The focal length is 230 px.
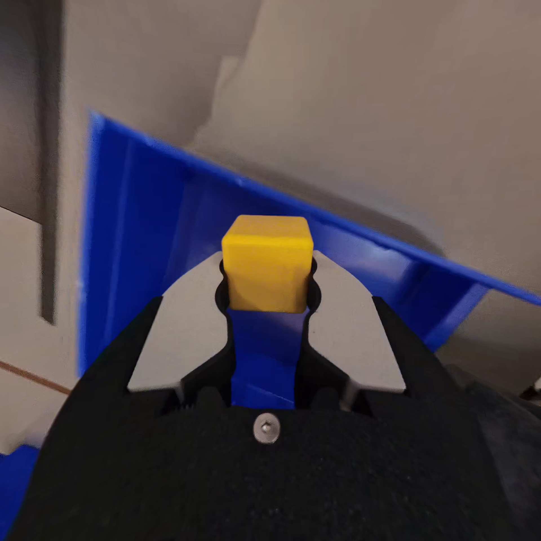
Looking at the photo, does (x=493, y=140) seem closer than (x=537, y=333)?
Yes

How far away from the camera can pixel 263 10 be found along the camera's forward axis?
7.03 inches

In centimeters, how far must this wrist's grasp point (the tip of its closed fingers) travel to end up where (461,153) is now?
19.4

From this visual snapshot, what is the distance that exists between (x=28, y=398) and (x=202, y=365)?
1.877 feet

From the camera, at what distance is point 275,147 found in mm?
212

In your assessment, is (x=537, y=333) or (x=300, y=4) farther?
(x=537, y=333)

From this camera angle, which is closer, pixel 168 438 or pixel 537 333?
pixel 168 438

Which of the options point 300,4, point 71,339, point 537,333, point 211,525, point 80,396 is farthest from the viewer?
point 71,339

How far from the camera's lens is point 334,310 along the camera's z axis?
0.085 metres

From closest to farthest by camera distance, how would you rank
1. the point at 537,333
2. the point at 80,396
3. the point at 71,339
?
the point at 80,396, the point at 537,333, the point at 71,339

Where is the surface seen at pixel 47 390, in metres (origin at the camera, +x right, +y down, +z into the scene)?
(-0.384, 0.206, 0.390)

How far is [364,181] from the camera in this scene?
211 mm

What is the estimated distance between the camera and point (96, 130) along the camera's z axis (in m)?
0.129

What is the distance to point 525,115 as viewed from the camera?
0.179m

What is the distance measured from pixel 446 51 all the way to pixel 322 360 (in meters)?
0.250

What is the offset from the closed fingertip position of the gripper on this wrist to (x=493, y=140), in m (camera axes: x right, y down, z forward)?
(0.186, -0.098, 0.044)

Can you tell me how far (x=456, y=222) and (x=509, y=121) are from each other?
0.082 metres

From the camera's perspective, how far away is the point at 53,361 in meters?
0.359

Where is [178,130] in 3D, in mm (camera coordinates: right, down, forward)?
(-88, -134, 218)

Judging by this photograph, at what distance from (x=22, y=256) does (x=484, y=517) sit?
0.446 m

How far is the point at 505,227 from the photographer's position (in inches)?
8.20

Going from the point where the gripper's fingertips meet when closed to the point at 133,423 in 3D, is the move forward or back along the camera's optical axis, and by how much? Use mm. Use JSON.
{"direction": "back", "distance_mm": 90}

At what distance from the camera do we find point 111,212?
0.535ft

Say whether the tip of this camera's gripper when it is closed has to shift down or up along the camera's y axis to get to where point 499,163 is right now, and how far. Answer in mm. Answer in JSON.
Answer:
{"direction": "up", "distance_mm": 82}

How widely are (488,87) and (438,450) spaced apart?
25.9 centimetres

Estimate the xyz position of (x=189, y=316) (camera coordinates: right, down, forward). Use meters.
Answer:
(-0.029, 0.017, 0.082)

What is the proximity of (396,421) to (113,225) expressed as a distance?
0.655ft
